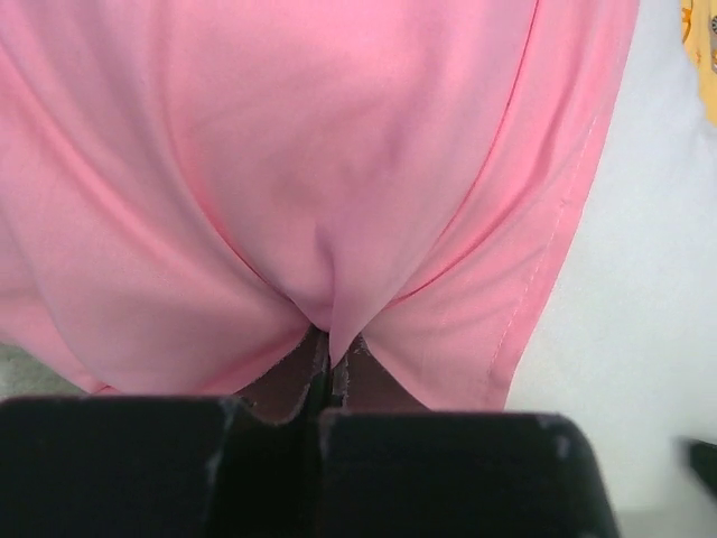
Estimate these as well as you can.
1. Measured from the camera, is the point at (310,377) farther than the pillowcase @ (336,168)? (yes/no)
No
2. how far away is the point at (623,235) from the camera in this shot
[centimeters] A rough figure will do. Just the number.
17
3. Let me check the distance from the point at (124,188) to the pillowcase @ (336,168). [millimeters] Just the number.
69
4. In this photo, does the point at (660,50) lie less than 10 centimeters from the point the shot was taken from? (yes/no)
No
